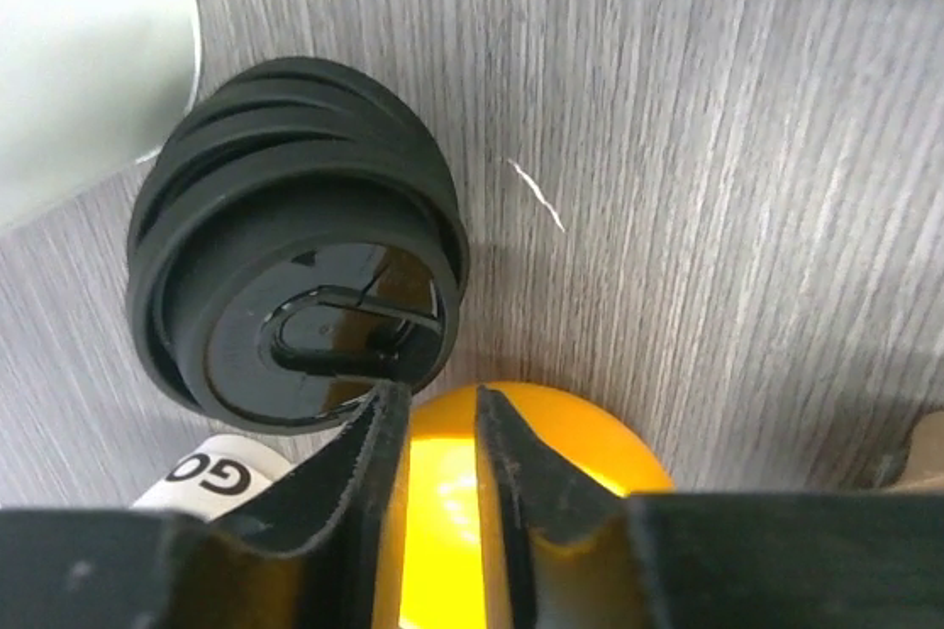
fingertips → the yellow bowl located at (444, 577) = 115 mm
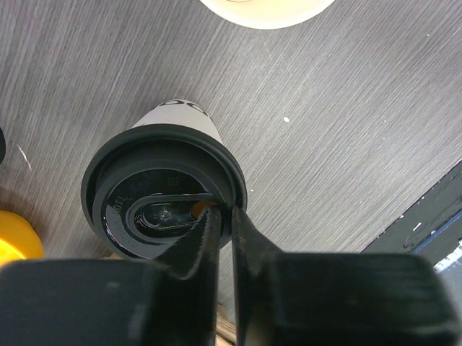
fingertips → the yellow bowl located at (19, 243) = 202 mm
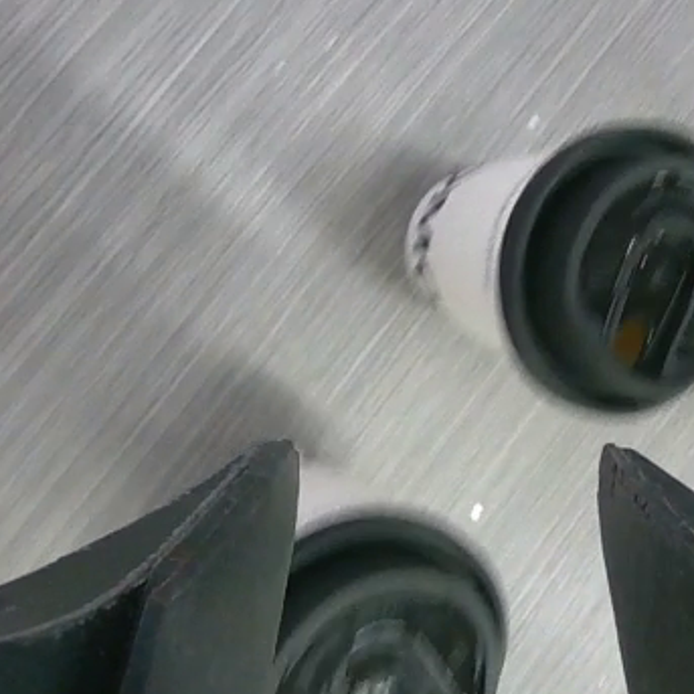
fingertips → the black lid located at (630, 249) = 100 mm
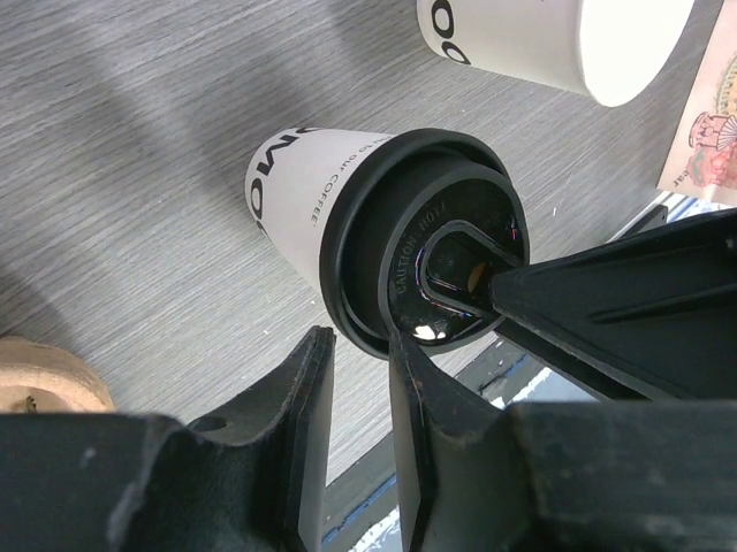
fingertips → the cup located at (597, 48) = 148 mm
